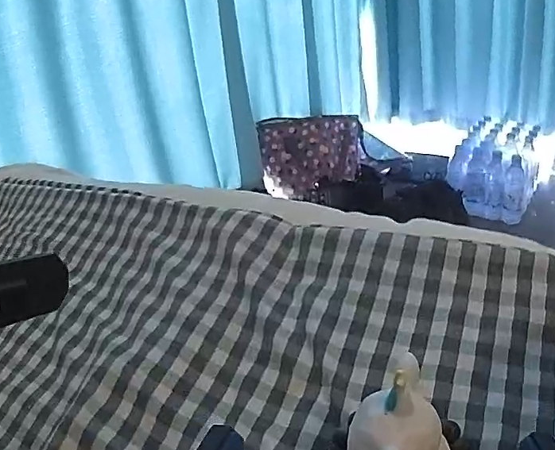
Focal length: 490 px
Query: depth check: the spot at pixel column 403, row 259 beyond the spot at pixel column 214, row 199? Answer yes or no.
Result: no
Query: Depth estimate for the spot at pixel column 110, row 72, please. Measure in cm.
Result: It's roughly 96.8 centimeters from the lens.
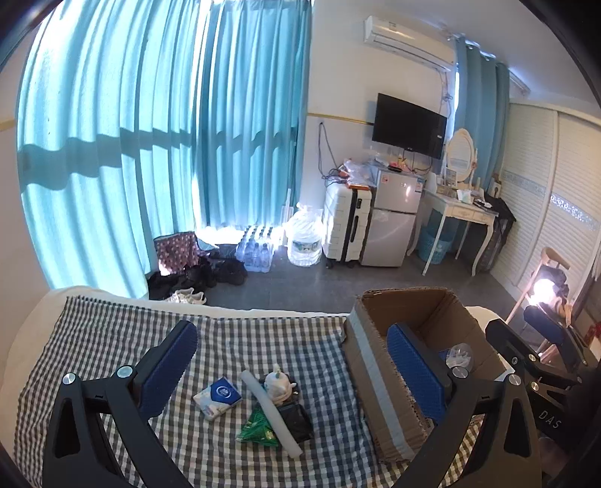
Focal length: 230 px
Query: depth check: the spot at pixel column 159, row 183 beyond the spot at pixel column 278, row 170? Answer yes or no.
Result: no
Query: Depth estimate for the spot at pixel column 280, row 271, please. Measure in cm.
Result: It's roughly 173.8 centimeters from the lens.
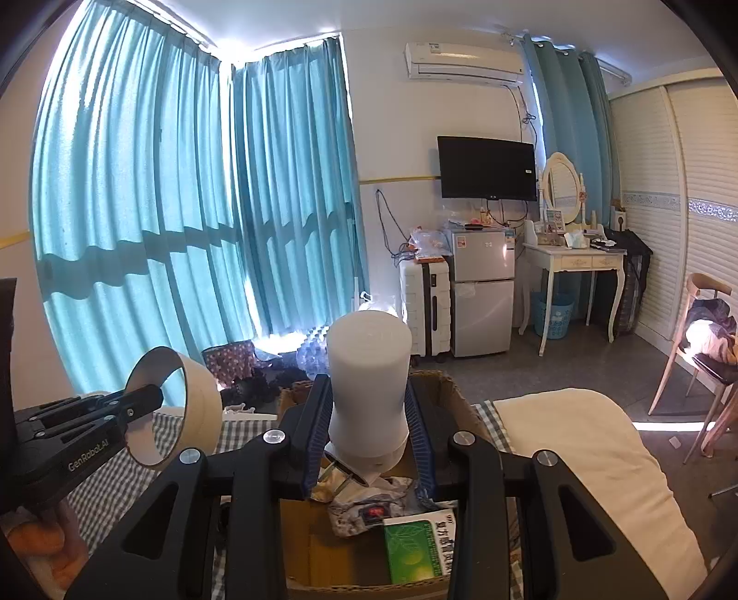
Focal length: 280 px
Query: depth check: the spot at pixel column 340, row 118 beyond the spot at pixel column 188, row 218? Answer yes or no.
Result: yes
Query: Depth estimate for the spot at pixel column 377, row 118, please. Measure in cm.
Result: It's roughly 164.3 centimeters from the lens.
